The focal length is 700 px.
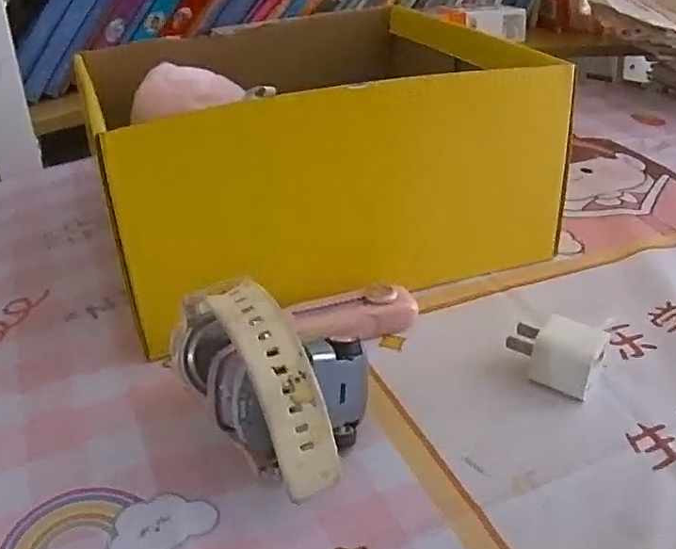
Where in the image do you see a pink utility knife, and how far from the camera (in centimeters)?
[359,314], 33.3 centimeters

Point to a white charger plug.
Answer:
[566,357]

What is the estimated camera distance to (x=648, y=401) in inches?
11.56

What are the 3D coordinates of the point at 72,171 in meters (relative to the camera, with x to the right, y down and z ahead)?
(-0.222, -0.094, 0.566)

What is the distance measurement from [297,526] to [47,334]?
194 millimetres

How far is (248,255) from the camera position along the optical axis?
32.3 cm

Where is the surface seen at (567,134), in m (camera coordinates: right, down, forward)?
(0.122, -0.079, 0.362)

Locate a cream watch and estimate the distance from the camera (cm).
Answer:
[279, 395], 22.6 cm

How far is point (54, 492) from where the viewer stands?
10.24 inches

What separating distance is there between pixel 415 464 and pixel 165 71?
0.283 metres

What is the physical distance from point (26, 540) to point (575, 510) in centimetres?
21.2

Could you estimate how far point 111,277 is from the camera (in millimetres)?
406

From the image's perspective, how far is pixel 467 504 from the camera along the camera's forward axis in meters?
0.248

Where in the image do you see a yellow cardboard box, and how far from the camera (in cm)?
[340,197], 32.6 cm

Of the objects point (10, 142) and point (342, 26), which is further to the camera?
point (10, 142)

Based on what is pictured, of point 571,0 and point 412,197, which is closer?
point 412,197

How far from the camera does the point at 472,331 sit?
34.3cm

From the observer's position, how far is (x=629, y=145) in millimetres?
578

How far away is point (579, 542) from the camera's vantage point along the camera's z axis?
0.229 m

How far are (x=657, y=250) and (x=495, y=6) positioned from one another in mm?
456

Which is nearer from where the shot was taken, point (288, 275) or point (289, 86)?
point (288, 275)
